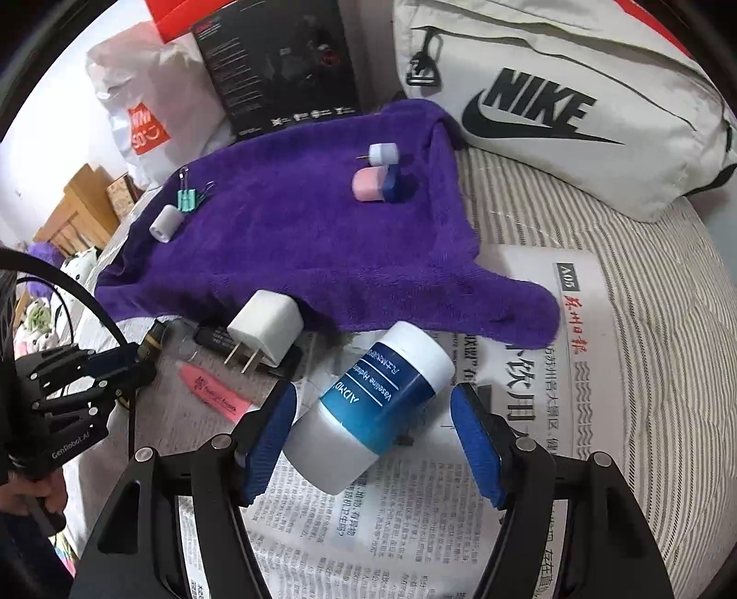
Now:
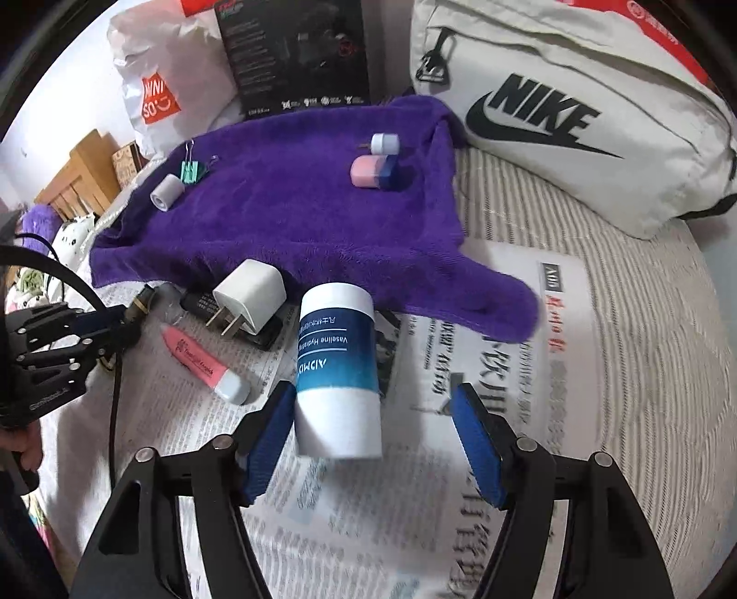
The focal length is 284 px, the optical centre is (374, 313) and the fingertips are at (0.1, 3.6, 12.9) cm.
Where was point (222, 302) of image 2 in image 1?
[238, 338]
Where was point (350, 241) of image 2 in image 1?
[364, 263]
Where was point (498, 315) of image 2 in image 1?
[519, 323]
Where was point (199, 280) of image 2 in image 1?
[210, 313]
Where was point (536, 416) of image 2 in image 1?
[564, 420]
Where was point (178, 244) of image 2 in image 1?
[184, 277]
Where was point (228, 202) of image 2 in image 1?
[230, 228]
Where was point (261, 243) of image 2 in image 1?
[271, 270]
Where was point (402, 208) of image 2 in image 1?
[410, 218]
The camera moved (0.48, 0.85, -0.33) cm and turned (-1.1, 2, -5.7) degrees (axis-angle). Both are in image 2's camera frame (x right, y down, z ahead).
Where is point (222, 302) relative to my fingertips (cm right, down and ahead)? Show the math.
Same point in image 1: (238, 338)
Lens distortion: too large to triangulate
Depth ~ 13.2 cm
Right of the camera ~ -7.9 cm
Down from the camera ~ -0.5 cm
From the fingertips = (right, down, depth) - fingertips = (-7.9, -0.5, 13.2) - (0.1, 3.6, 12.9) = (-8.0, -4.1, 0.3) cm
Is that point where the fingertips would close? no
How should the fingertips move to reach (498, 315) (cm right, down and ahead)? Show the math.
Same point in image 1: (519, 323)
Lens distortion: too large to triangulate
Depth ~ 13.2 cm
Right of the camera ~ 6.1 cm
Down from the camera ~ 0.1 cm
From the fingertips = (right, down, depth) - fingertips = (6.1, 0.1, 13.2) - (0.1, 3.6, 12.9) = (6.0, -3.5, 0.3) cm
Is that point where the fingertips would close? no
